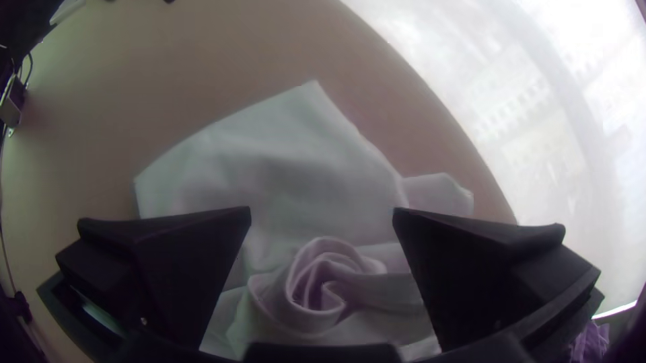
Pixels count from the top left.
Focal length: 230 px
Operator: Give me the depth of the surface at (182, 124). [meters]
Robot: ~0.196 meters
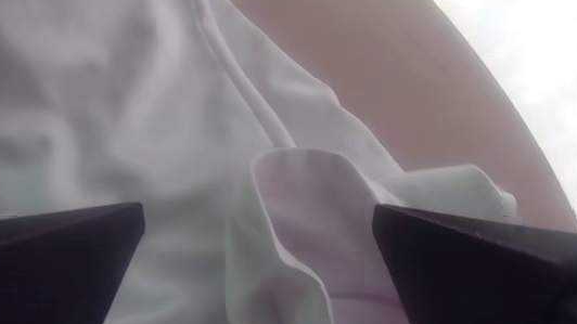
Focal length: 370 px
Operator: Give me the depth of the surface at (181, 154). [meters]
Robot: ~0.185 meters
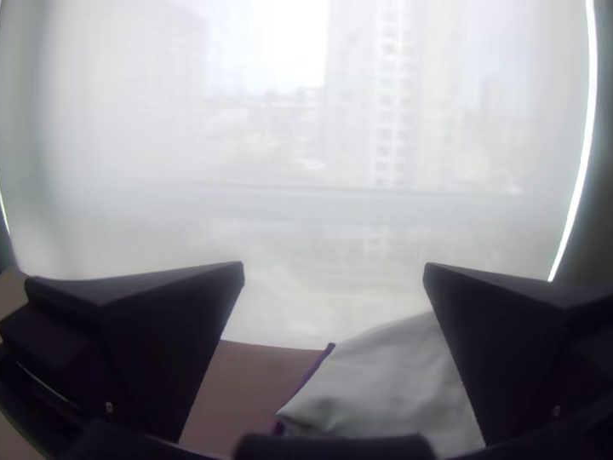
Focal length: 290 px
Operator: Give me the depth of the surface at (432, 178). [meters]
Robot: ~0.503 meters
